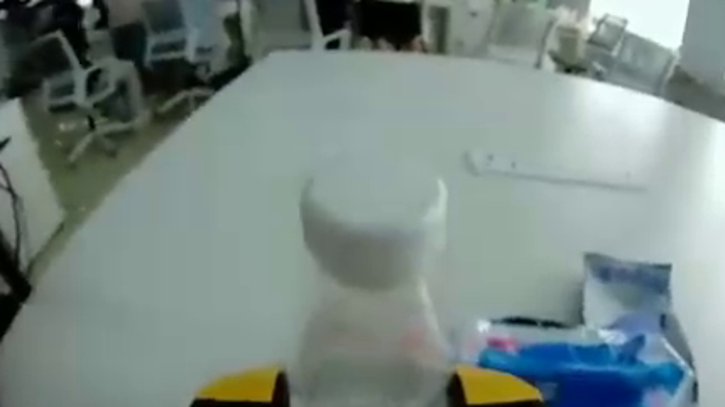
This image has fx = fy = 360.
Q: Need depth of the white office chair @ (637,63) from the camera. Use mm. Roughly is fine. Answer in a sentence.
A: In camera coordinates, the white office chair @ (637,63) has a depth of 1788mm.
